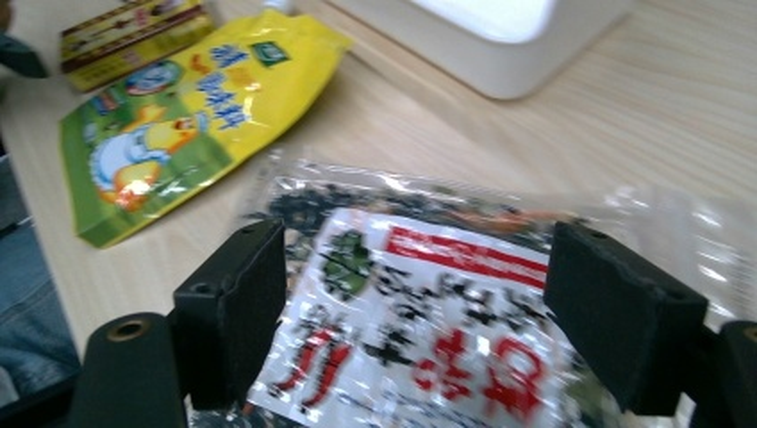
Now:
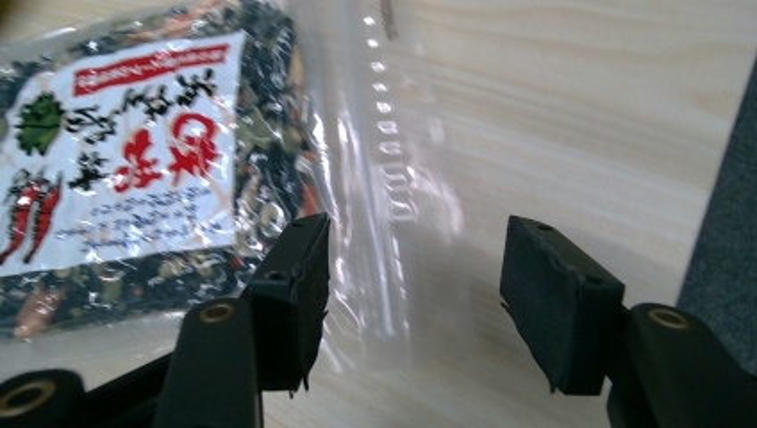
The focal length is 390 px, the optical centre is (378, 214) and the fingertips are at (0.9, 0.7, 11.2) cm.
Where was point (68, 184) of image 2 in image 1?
[363, 347]
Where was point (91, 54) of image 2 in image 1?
[411, 215]
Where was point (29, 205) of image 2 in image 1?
[317, 347]
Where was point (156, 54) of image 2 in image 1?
[482, 248]
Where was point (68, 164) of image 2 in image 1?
[368, 325]
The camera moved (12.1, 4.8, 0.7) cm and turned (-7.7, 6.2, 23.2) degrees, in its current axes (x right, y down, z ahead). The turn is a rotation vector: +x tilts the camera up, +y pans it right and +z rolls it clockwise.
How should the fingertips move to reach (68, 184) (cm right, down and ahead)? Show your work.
Same point in image 1: (363, 347)
Lens distortion: small
With the camera's turn undone = (363, 347) rotated by (7.7, -6.2, -23.2) degrees = (365, 296)
Shift in x = 365 - 68 = 297 px
Pixels from centre = 365 - 378 = -13 px
Depth = (focal length * move right - pixels from centre * move ahead) / shift = (390 * 12.1 - (-13) * 0.7) / 297 = (4719 - (-9.1)) / 297 = 4728.1 / 297 = 15.9 cm
Right of the camera: about -12.8 cm
Down from the camera: about -1.2 cm
Offset = (right, down, depth) - fingertips = (-12.8, -1.2, 15.9) - (0.9, 0.7, 11.2) = (-13.7, -1.9, 4.7) cm
If I closed now, would that point be between the fingertips? no
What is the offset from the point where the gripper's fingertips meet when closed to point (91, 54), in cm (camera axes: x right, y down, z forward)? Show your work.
Same point in image 1: (411, 215)
Lens distortion: small
With the camera's turn undone = (411, 215) rotated by (7.7, -6.2, -23.2) degrees = (357, 159)
Shift in x = 357 - 91 = 266 px
Pixels from centre = 357 - 378 = -21 px
Depth = (focal length * move right - pixels from centre * move ahead) / shift = (390 * 12.1 - (-21) * 0.7) / 266 = (4719 - (-14.7)) / 266 = 4733.7 / 266 = 17.8 cm
Right of the camera = (x - centre x) * depth / focal length = (91 - 378) * 17.8 / 390 = -13.1 cm
Down from the camera = (y - centre y) * depth / focal length = (54 - 214) * 17.8 / 390 = -7.3 cm
Offset = (right, down, depth) - fingertips = (-13.1, -7.3, 17.8) - (0.9, 0.7, 11.2) = (-14.0, -8.0, 6.6) cm
If I closed now, would that point be between the fingertips? no
